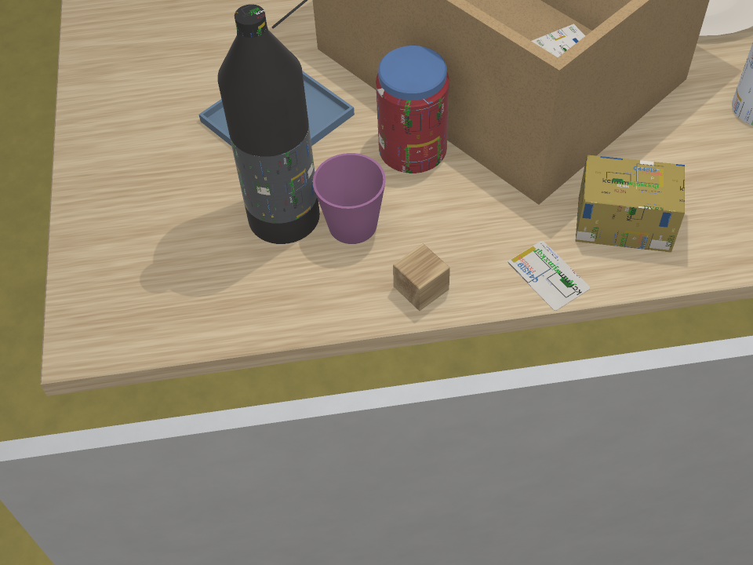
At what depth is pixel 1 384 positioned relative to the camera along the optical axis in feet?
7.129

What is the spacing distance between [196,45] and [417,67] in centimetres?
39.5

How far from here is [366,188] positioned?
3.998ft

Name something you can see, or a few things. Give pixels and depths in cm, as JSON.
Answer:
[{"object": "box", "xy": [631, 203], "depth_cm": 114.3}, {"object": "cup", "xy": [350, 190], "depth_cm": 122.8}]

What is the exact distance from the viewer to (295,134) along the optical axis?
108.7 cm

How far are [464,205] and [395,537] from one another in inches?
15.99

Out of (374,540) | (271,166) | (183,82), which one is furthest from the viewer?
(183,82)

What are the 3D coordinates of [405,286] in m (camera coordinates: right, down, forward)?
(0.032, 0.005, 1.151)

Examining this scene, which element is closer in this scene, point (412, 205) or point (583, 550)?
point (412, 205)

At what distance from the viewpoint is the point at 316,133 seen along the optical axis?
4.278 feet

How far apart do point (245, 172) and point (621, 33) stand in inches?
17.39

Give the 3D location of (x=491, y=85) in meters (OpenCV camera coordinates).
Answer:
(0.131, -0.225, 1.167)

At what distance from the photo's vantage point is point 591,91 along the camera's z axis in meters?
1.155

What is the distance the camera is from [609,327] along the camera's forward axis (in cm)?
220.5

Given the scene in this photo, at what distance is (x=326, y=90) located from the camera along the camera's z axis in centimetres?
134.8

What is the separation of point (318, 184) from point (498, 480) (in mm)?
391

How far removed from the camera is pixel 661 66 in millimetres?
1265

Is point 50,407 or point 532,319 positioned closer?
point 532,319
